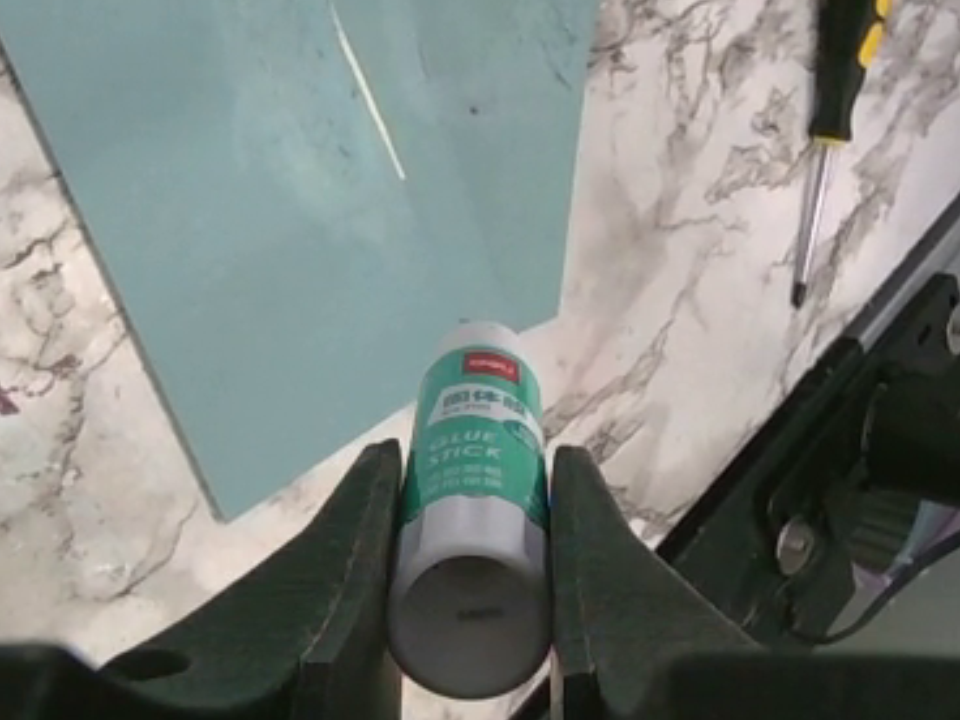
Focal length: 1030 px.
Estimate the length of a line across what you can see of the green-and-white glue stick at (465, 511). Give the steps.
Physical size ≈ 1.6 cm
Edge pixels: (403, 511), (546, 511)
Size in pixels = 546 - 403 = 143 px
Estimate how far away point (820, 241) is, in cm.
48.0
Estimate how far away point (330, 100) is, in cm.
28.2
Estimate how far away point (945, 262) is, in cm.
56.9
